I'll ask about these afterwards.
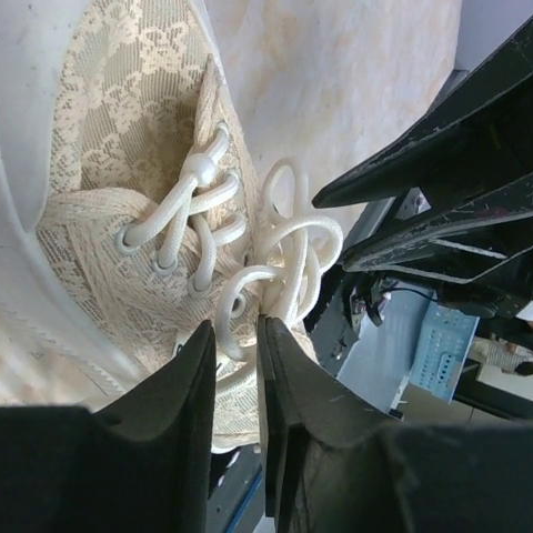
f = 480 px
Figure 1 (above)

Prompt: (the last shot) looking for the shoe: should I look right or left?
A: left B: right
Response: A

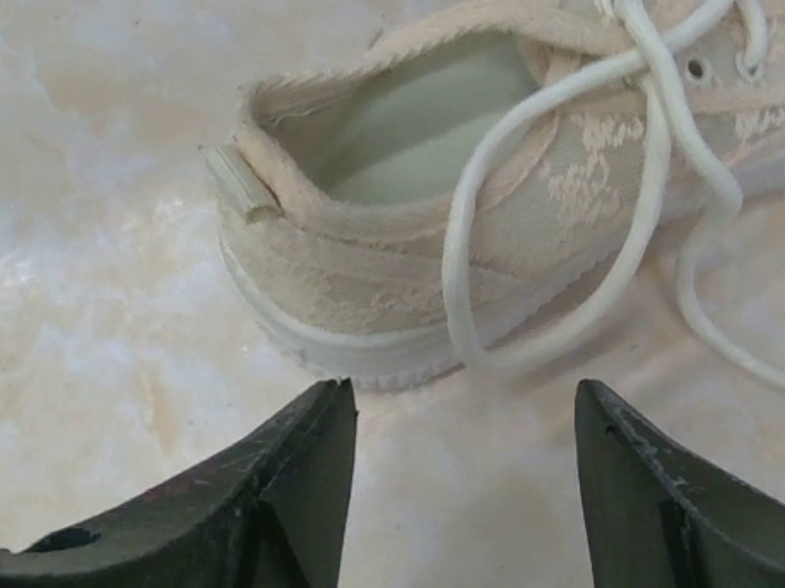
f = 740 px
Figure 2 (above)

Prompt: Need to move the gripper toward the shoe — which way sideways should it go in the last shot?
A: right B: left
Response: A

